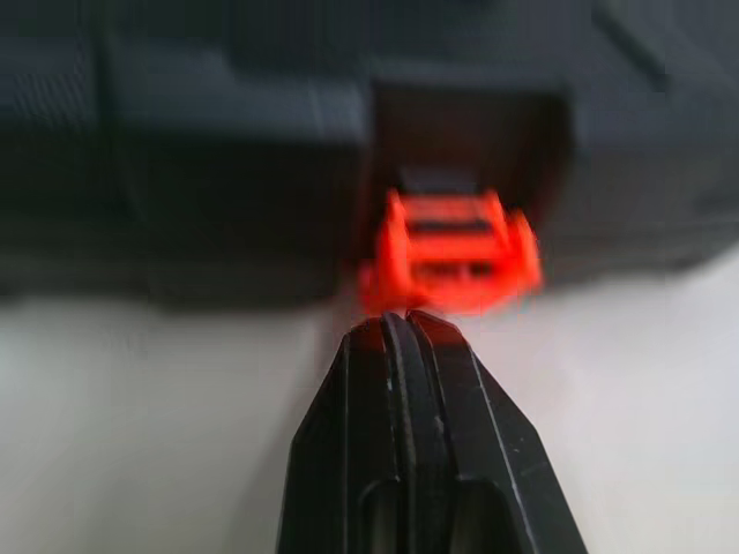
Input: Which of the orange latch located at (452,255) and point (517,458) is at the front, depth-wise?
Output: point (517,458)
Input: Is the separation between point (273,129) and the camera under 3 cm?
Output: no
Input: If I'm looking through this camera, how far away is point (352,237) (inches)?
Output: approx. 3.4 in
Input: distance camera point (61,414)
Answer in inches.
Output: approx. 3.5 in
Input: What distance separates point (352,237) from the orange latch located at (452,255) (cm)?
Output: approx. 1.9 cm
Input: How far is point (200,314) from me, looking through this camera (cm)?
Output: approx. 10.3 cm
